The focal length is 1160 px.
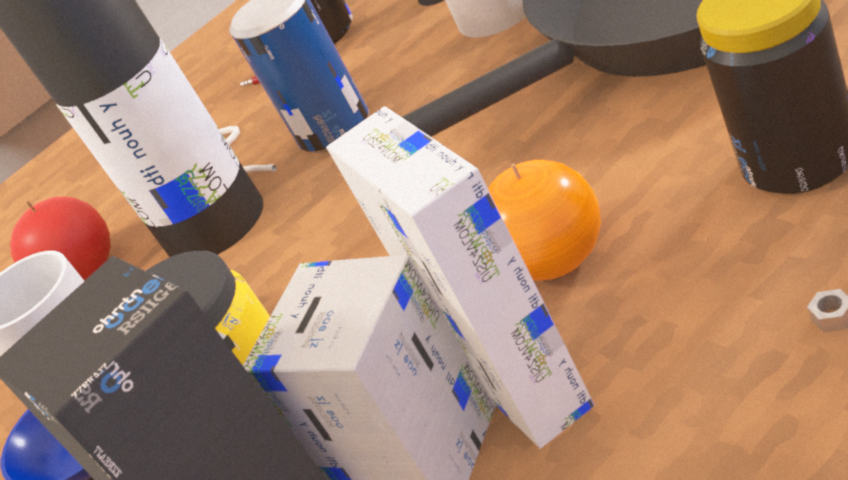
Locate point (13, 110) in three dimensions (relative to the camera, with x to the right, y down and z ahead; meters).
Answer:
(-1.157, -0.365, 3.259)

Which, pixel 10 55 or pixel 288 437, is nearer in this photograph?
pixel 288 437

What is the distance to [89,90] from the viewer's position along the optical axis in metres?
0.796

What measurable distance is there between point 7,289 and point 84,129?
0.435ft

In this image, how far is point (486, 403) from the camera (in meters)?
0.636

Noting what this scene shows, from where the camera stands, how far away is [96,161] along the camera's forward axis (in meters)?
1.106

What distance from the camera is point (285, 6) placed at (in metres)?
0.873

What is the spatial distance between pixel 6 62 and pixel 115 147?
2601mm

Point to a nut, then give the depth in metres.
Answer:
(826, 304), 0.596 metres

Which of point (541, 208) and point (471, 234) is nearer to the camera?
point (471, 234)

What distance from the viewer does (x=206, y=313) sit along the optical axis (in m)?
0.636

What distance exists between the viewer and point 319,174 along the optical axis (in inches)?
36.01

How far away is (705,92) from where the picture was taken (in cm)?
78.4

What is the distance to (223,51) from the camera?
3.860 feet

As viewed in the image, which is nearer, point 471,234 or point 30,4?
point 471,234

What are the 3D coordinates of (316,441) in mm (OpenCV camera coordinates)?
(-54, 102, 585)

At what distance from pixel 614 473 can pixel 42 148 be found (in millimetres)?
2762

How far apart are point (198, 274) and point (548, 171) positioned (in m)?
0.212
